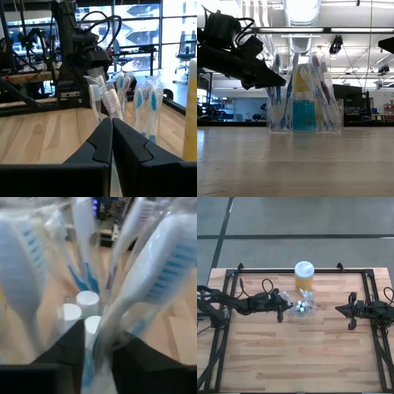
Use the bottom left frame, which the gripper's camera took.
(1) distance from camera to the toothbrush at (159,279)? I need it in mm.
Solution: 72 mm
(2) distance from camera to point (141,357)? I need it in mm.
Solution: 64 mm
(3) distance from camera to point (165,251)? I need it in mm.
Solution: 67 mm
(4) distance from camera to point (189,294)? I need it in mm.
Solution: 420 mm
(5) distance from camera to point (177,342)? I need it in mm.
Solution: 286 mm
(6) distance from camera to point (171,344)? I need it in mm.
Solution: 282 mm
